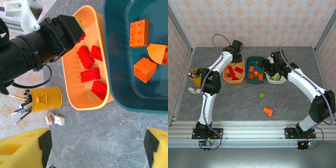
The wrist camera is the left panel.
Can you tell me the distance from the gripper's fingers to the dark teal tub near (124, 72)? 0.216m
